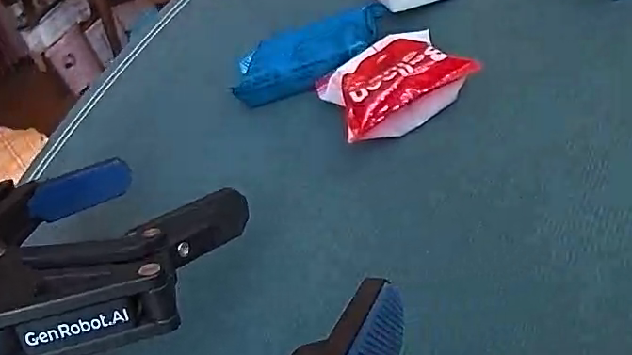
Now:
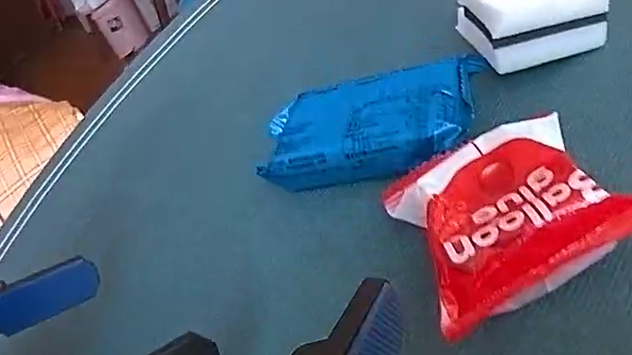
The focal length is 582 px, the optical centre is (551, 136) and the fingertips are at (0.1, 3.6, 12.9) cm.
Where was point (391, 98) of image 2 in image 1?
[321, 33]
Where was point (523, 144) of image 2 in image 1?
[402, 42]
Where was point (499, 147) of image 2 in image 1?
[387, 46]
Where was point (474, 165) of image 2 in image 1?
[372, 57]
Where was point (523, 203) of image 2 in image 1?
[397, 68]
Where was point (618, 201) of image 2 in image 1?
[454, 61]
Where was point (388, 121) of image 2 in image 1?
[320, 45]
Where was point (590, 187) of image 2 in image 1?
[436, 53]
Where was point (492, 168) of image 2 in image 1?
[382, 57]
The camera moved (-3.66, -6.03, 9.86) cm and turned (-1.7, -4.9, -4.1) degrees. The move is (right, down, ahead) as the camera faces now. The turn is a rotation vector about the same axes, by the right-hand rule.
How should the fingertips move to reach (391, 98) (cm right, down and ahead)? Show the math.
In image 1: (321, 33)
Lens distortion: too large to triangulate
Depth by eye ≈ 21.4 cm
Right of the camera = (x - centre x) × depth / focal length = (391 - 551) × 21.4 / 582 = -5.9 cm
Down from the camera = (y - centre y) × depth / focal length = (98 - 136) × 21.4 / 582 = -1.4 cm
Offset = (right, down, depth) - fingertips = (-5.9, -1.4, 21.4) - (0.1, 3.6, 12.9) = (-6.0, -5.0, 8.5) cm
Would the fingertips close on that exact spot? no
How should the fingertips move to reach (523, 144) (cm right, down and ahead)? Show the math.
In image 1: (402, 42)
Lens distortion: small
Corrected for the turn = (402, 42) rotated by (1.7, 4.9, 4.1) degrees = (461, 17)
Disparity in y = 17 - 144 = -127 px
Pixels from centre = 17 - 136 = -119 px
Depth = (focal length × move down - pixels from centre × move ahead) / disparity = (582 × (-6.03) - (-119) × 9.86) / (-127) = (-3509.46 - (-1173.34)) / (-127) = -2336.12 / (-127) = 18.4 cm
Right of the camera = (x - centre x) × depth / focal length = (523 - 551) × 18.4 / 582 = -0.9 cm
Down from the camera = (y - centre y) × depth / focal length = (144 - 136) × 18.4 / 582 = 0.3 cm
Offset = (right, down, depth) - fingertips = (-0.9, 0.3, 18.4) - (0.1, 3.6, 12.9) = (-1.0, -3.3, 5.5) cm
Would the fingertips close on that exact spot? no
